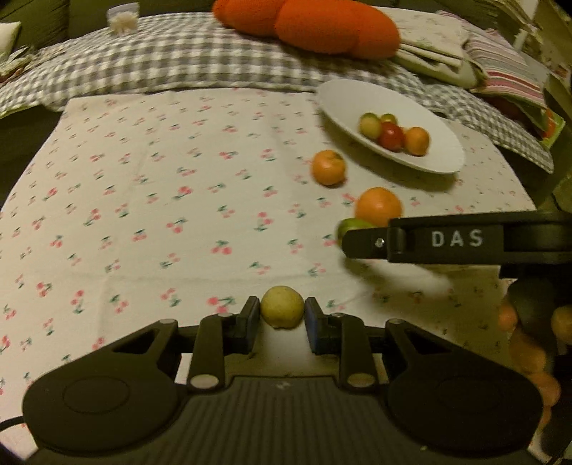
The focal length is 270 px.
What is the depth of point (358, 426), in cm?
4.5
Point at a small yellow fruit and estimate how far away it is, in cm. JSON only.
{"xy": [282, 306], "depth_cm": 15.0}
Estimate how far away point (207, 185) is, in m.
0.229
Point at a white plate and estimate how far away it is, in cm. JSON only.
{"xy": [343, 104], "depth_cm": 31.7}
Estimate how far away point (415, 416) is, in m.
0.044
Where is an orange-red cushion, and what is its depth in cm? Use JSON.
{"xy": [315, 25], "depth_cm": 29.1}
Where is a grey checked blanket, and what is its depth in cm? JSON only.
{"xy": [178, 68], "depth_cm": 30.6}
